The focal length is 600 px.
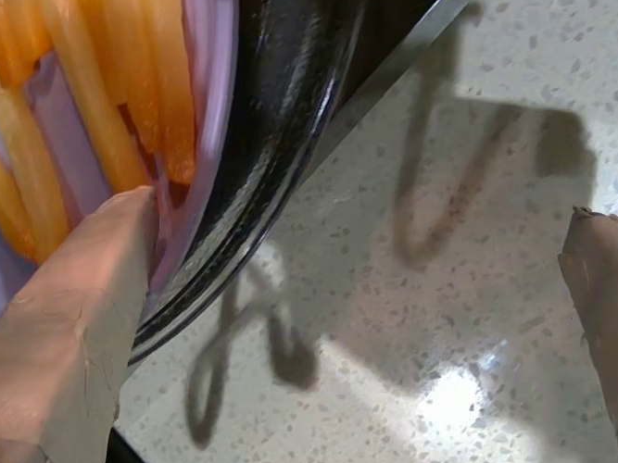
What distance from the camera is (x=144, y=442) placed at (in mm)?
245

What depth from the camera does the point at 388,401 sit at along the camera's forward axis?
0.21m

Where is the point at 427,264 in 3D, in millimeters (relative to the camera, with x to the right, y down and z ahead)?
(38, 11, 195)

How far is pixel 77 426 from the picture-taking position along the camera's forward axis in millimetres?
82

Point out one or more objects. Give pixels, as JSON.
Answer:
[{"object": "glass turntable", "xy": [277, 103]}]

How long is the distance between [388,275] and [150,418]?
0.388 feet

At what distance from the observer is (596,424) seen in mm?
188

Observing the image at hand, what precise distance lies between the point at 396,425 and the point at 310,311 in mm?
51

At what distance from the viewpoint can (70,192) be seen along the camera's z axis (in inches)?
6.45

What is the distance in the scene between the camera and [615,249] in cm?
11.0

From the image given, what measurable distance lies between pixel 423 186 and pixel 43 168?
0.366 ft

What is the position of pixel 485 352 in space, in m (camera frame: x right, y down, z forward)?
(0.058, 0.040, 0.195)

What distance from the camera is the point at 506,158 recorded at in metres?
0.18

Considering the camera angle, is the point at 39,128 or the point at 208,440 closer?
the point at 39,128

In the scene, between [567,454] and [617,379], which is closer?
[617,379]

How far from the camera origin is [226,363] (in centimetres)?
22.5

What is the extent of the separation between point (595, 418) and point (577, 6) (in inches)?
4.92

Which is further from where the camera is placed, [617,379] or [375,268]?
[375,268]
